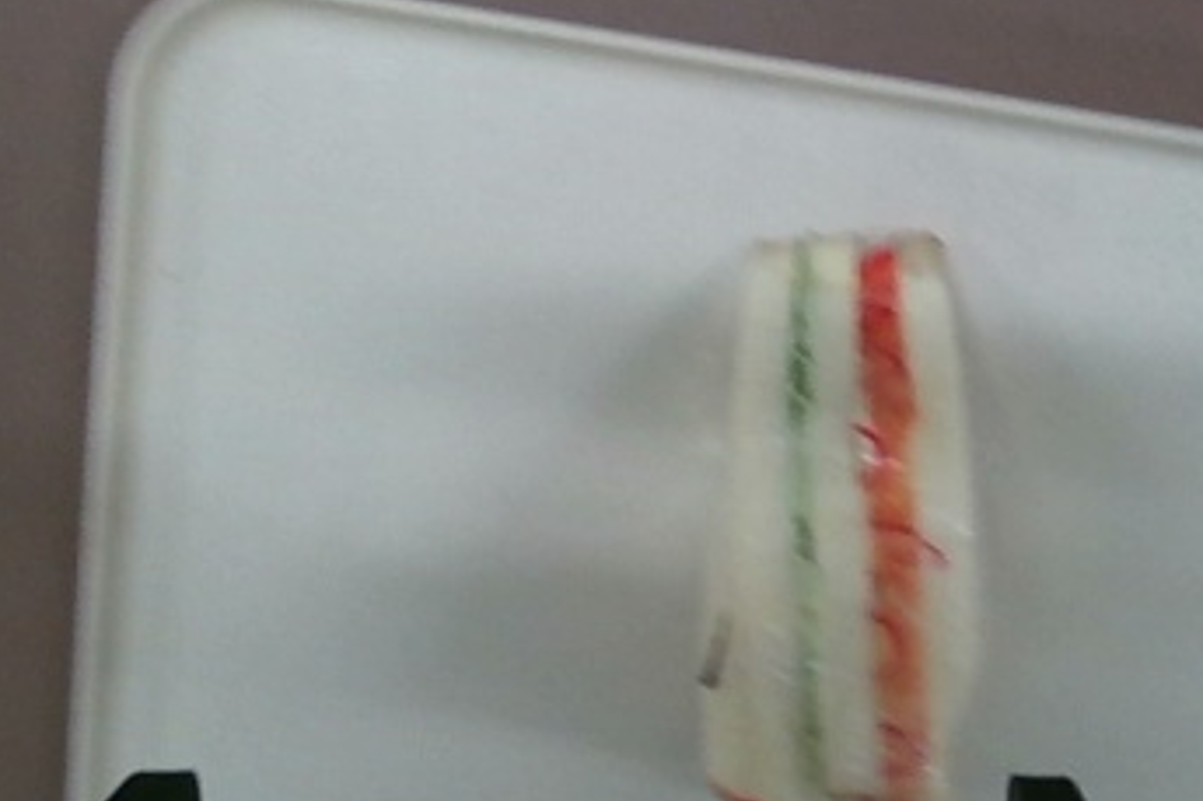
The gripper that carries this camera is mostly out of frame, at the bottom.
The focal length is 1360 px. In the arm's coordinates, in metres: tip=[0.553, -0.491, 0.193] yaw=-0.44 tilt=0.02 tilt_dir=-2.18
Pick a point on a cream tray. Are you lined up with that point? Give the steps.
Cream tray: pixel (396, 379)
Going straight down, the gripper lands at: (667, 422)
Offset right in the image ≈ -0.070 m
Offset up in the image ≈ 0.011 m
Image right, in the arm's axes = (cos(yaw), sin(yaw)) = (cos(-0.44), sin(-0.44)) = (0.905, -0.426)
Image up, in the arm's axes = (-sin(yaw), cos(yaw)) = (0.426, 0.905)
Move = offset right × image right + offset up × image up = -0.070 × (0.905, -0.426) + 0.011 × (0.426, 0.905) = (-0.059, 0.040) m
New position = tip + move = (0.553, -0.491) + (-0.059, 0.040) = (0.494, -0.451) m
Distance to move = √((-0.059)² + 0.040²) = 0.071 m
Lined up (within 0.02 m)? 0.071 ≥ 0.02, so no
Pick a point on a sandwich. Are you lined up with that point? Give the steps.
Sandwich: pixel (848, 568)
Going straight down, the gripper lands at: (667, 422)
Offset right in the image ≈ 0.044 m
Offset up in the image ≈ -0.031 m
Image right, in the arm's axes = (cos(yaw), sin(yaw)) = (cos(-0.44), sin(-0.44)) = (0.905, -0.426)
Image up, in the arm's axes = (-sin(yaw), cos(yaw)) = (0.426, 0.905)
Move = offset right × image right + offset up × image up = 0.044 × (0.905, -0.426) + (-0.031) × (0.426, 0.905) = (0.027, -0.047) m
New position = tip + move = (0.553, -0.491) + (0.027, -0.047) = (0.580, -0.538) m
Distance to move = √(0.027² + (-0.047)²) = 0.054 m
Lined up (within 0.02 m)? 0.054 ≥ 0.02, so no
